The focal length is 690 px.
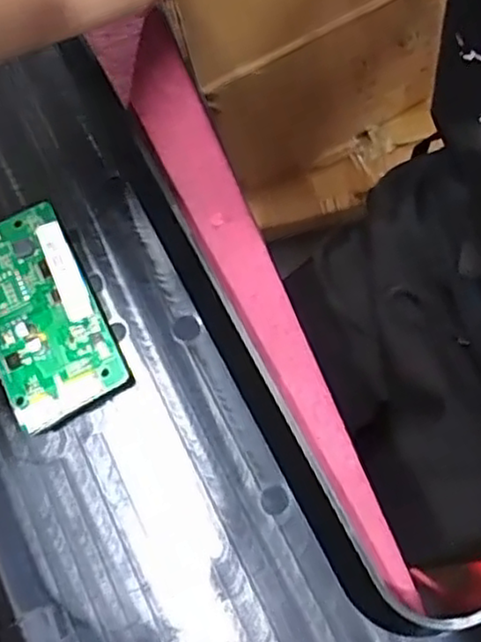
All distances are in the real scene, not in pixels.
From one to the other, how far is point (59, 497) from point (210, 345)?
8.7 cm

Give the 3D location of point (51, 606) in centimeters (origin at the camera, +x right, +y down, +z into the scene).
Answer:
(-7.2, 10.9, 28.5)

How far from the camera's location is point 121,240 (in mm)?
327

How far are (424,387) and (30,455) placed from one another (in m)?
0.274

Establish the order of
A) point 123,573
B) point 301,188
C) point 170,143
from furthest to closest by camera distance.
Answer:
1. point 301,188
2. point 170,143
3. point 123,573

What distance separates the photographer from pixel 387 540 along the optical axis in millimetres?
282

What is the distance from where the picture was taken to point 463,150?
417mm

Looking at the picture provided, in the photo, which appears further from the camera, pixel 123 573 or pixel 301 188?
pixel 301 188

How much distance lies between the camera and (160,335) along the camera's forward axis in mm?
308

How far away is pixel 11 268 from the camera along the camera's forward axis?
0.319 meters

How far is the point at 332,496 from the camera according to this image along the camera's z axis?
0.292 m

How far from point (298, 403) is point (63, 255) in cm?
12.4

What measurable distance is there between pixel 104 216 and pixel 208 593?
0.558 ft

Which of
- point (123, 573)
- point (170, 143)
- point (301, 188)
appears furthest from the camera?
point (301, 188)

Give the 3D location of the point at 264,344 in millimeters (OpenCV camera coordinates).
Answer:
(11, 10, 310)

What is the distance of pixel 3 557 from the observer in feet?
0.964

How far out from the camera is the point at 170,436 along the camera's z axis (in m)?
0.297

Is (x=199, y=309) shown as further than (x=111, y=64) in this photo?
No

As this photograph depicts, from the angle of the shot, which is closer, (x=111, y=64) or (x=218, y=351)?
(x=218, y=351)

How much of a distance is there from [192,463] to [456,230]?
0.924 ft

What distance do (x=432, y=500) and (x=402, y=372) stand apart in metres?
0.086

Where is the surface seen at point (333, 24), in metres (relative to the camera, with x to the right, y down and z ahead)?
(0.092, -0.294, 0.661)

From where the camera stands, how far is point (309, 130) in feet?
2.693
